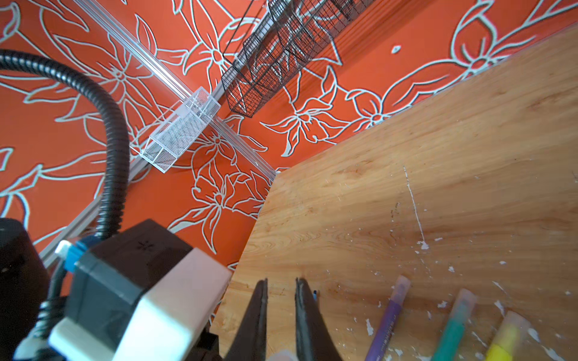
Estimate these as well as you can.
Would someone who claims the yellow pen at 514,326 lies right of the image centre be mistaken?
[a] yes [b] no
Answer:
[b]
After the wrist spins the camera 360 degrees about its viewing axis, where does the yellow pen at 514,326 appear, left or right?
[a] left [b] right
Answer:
[b]
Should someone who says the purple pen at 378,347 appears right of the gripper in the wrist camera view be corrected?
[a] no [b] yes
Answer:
[a]
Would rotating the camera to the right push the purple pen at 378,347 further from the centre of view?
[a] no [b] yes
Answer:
[a]
